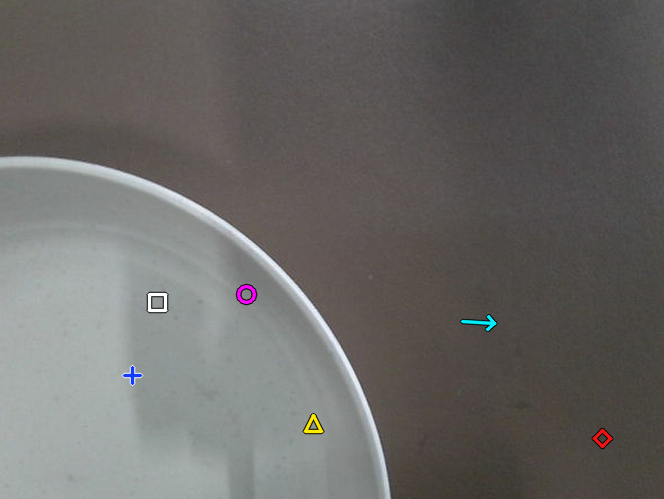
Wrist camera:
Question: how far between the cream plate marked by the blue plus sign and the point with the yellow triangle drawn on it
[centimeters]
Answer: 6.0

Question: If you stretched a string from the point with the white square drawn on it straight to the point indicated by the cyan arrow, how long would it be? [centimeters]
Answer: 10.7

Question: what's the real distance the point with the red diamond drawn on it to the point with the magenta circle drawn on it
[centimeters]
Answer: 12.1

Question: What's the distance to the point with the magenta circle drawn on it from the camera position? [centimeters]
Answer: 16.0

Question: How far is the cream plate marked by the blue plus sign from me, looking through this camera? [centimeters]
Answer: 16.8

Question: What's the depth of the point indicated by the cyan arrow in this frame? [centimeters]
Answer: 16.6

